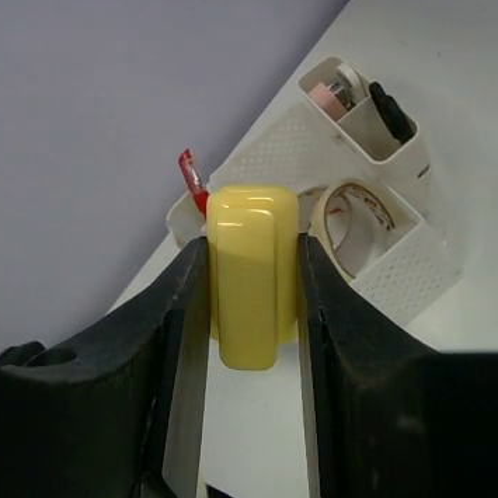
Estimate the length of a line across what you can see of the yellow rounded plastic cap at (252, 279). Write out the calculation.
Physical size: about 4.7 cm
Edge pixels: (252, 185), (252, 371)
Apparent size = 371 - 185 = 186 px
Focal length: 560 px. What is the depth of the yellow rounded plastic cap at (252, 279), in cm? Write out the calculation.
Depth = focal length * physical size / apparent size = 560 * 4.7 / 186 = 14.2 cm
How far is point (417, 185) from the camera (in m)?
0.427
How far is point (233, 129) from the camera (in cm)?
72.1
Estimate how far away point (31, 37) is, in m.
0.532
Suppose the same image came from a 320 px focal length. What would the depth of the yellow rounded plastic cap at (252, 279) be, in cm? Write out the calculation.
Depth = focal length * physical size / apparent size = 320 * 4.7 / 186 = 8.1 cm
